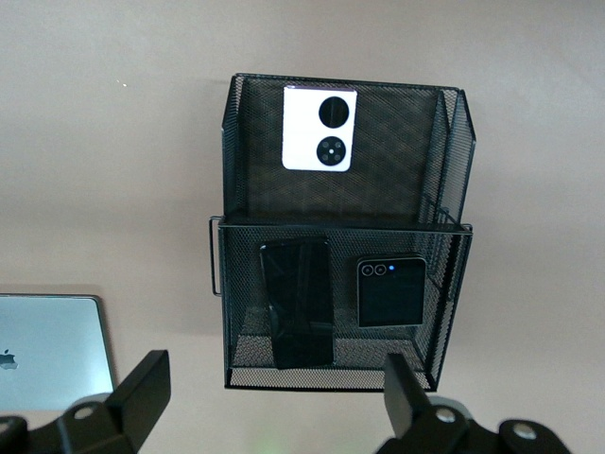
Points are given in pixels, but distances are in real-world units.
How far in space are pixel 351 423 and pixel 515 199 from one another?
459 mm

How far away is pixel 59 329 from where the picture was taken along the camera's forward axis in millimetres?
547

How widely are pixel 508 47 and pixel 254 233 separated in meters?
0.378

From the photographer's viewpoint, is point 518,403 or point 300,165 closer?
point 300,165

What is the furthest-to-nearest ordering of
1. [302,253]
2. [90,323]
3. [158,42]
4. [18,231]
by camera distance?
[90,323]
[18,231]
[158,42]
[302,253]

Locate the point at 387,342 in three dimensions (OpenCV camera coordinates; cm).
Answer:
(11.2, 15.6, 49.8)

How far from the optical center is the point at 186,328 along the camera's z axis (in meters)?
0.562

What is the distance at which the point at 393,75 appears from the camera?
44.7 cm

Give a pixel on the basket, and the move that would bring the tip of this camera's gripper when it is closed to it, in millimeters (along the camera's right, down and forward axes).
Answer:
(456,142), offset (175, -154, 233)

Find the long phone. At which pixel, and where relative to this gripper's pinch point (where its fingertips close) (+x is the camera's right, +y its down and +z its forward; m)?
[298,302], offset (0.004, 0.019, 0.226)

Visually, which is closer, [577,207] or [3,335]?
[577,207]

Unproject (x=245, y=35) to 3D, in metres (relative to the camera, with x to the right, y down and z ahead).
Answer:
(-0.070, -0.227, 0.428)

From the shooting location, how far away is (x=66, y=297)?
1.739 ft

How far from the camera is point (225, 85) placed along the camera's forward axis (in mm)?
446

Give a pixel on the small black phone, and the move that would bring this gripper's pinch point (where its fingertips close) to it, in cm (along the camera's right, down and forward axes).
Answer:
(391,291), offset (10.2, 0.7, 22.1)

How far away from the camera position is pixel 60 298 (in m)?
0.529

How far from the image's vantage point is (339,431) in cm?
64.7

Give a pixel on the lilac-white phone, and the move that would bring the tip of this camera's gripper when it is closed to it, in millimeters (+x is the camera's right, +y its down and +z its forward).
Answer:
[320,127], offset (27, -165, 217)

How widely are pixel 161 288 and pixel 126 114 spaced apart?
0.244 m

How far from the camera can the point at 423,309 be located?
0.394 metres

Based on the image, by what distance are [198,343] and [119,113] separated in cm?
35.2
